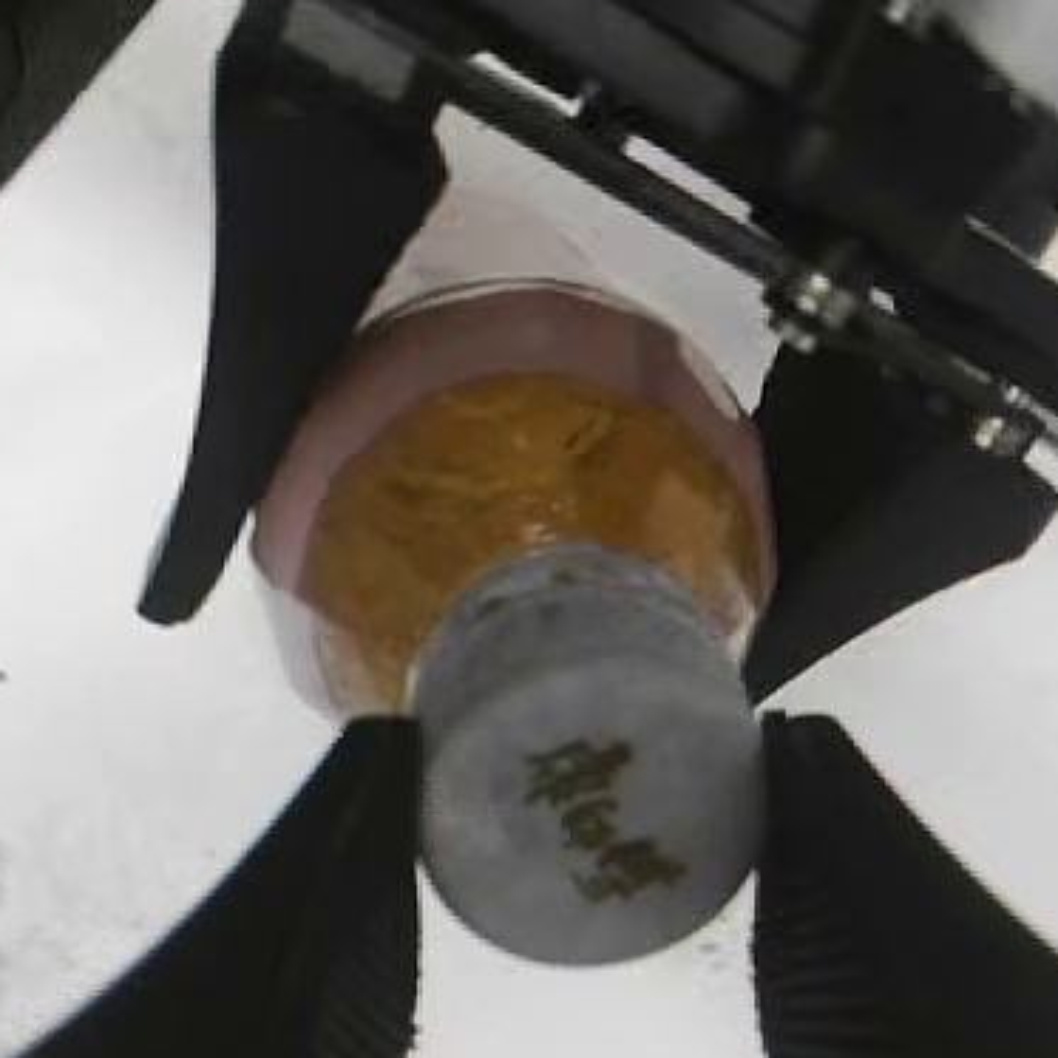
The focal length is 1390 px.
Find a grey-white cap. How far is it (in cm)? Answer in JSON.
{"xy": [591, 832], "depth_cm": 11.0}
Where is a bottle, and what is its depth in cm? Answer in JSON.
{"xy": [517, 520], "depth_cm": 14.1}
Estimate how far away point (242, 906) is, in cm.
8.8
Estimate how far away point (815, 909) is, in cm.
9.5
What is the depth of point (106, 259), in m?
0.300
